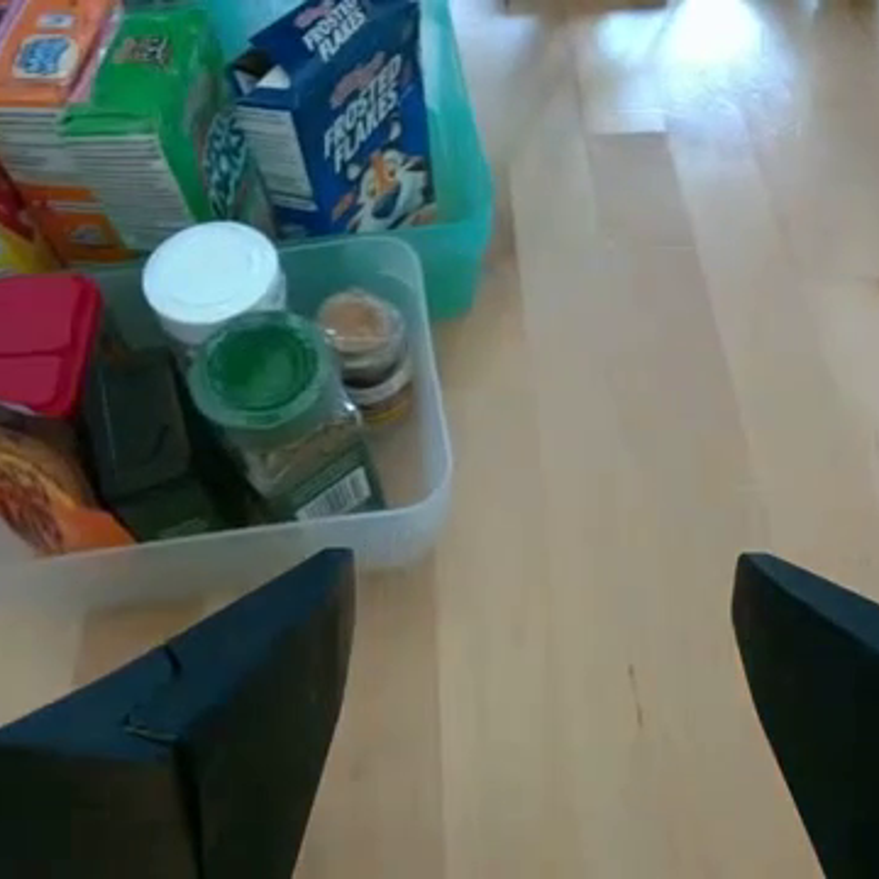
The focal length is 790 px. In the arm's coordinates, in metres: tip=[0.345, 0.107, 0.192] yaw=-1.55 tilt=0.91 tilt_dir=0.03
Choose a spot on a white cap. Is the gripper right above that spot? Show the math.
White cap: at (213, 279)
Going straight down, the gripper lands at: (514, 803)
Offset right in the picture ≈ -0.095 m
Offset up in the picture ≈ 0.143 m
Picture right, in the arm's axes = (cos(yaw), sin(yaw)) = (cos(-1.55), sin(-1.55)) = (0.021, -1.000)
Picture up, in the arm's axes = (-sin(yaw), cos(yaw)) = (1.000, 0.021)
Move = offset right × picture right + offset up × picture up = -0.095 × (0.021, -1.000) + 0.143 × (1.000, 0.021) = (0.141, 0.098) m
Target = tip + move = (0.345, 0.107) + (0.141, 0.098) = (0.486, 0.205) m
Length of the move = √(0.141² + 0.098²) = 0.172 m
Lined up (within 0.02 m)? 0.172 ≥ 0.02, so no
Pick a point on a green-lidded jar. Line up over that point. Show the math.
Green-lidded jar: at (262, 377)
Going straight down, the gripper lands at: (514, 803)
Offset right in the picture ≈ -0.075 m
Offset up in the picture ≈ 0.104 m
Picture right, in the arm's axes = (cos(yaw), sin(yaw)) = (cos(-1.55), sin(-1.55)) = (0.021, -1.000)
Picture up, in the arm's axes = (-sin(yaw), cos(yaw)) = (1.000, 0.021)
Move = offset right × picture right + offset up × picture up = -0.075 × (0.021, -1.000) + 0.104 × (1.000, 0.021) = (0.102, 0.077) m
Target = tip + move = (0.345, 0.107) + (0.102, 0.077) = (0.447, 0.184) m
Length of the move = √(0.102² + 0.077²) = 0.128 m
Lined up to begin with (within 0.02 m)? 0.128 ≥ 0.02, so no
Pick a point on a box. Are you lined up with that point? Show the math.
Box: at (328, 76)
Going straight down, the gripper lands at: (514, 803)
Offset right in the picture ≈ -0.063 m
Offset up in the picture ≈ 0.230 m
Picture right, in the arm's axes = (cos(yaw), sin(yaw)) = (cos(-1.55), sin(-1.55)) = (0.021, -1.000)
Picture up, in the arm's axes = (-sin(yaw), cos(yaw)) = (1.000, 0.021)
Move = offset right × picture right + offset up × picture up = -0.063 × (0.021, -1.000) + 0.230 × (1.000, 0.021) = (0.229, 0.068) m
Target = tip + move = (0.345, 0.107) + (0.229, 0.068) = (0.574, 0.175) m
Length of the move = √(0.229² + 0.068²) = 0.239 m
Lined up (within 0.02 m)? 0.239 ≥ 0.02, so no
